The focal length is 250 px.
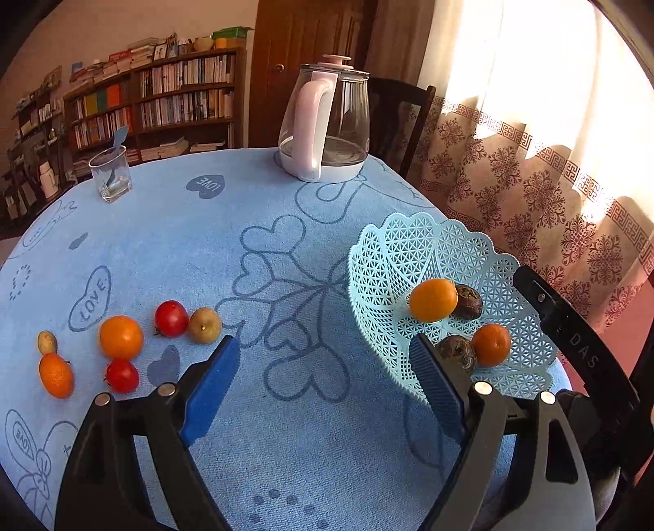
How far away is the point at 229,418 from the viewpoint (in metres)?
0.141

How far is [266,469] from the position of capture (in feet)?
0.394

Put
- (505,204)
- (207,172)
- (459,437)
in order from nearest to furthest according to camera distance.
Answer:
(459,437)
(207,172)
(505,204)

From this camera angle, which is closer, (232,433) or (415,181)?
(232,433)

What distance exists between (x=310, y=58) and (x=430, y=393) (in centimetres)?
202.3

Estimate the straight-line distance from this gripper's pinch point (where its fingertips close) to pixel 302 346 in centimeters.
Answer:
6.6

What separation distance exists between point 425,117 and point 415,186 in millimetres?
343

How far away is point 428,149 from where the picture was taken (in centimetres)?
98.1

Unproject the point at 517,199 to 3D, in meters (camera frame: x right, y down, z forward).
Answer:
(0.595, -0.214, 0.587)

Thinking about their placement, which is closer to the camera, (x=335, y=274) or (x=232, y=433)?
(x=232, y=433)

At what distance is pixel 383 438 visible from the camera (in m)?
0.144

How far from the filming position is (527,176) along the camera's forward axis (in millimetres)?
525

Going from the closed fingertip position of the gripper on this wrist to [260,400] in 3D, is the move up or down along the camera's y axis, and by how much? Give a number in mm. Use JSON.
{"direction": "down", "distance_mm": 57}

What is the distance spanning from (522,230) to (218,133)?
6.264 feet

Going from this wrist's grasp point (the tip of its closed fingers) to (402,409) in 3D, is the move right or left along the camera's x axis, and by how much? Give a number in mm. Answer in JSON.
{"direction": "right", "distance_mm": 58}

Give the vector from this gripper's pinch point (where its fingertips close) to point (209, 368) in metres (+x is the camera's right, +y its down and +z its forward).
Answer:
(-0.043, 0.002, -0.048)

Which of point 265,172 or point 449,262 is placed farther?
point 265,172

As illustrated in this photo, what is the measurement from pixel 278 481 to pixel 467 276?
267mm

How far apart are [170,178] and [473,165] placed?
89.7 centimetres

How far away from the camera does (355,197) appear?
1.164 feet

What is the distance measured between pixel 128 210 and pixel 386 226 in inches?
13.74

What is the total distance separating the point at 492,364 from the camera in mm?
171

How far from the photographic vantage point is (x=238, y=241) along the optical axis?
260mm

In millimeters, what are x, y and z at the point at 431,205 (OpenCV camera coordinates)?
(178, -106, 383)

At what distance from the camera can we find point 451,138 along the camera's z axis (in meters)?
0.893

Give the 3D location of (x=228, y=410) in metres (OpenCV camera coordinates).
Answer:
(-0.067, 0.098, 0.145)

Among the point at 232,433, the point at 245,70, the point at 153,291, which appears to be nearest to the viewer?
the point at 232,433
